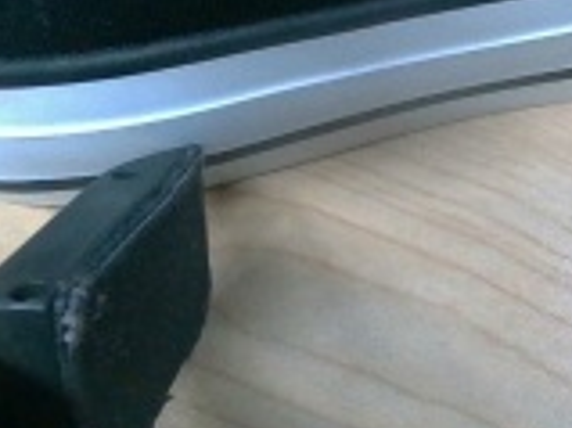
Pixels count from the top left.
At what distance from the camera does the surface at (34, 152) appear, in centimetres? 9.7 cm
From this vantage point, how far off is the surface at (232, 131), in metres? 0.097 m
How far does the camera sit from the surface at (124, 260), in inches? 2.8 in
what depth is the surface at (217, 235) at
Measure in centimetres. 11.4 cm
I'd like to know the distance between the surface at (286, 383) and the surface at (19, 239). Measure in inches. 1.7 in
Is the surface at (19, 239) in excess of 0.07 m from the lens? yes
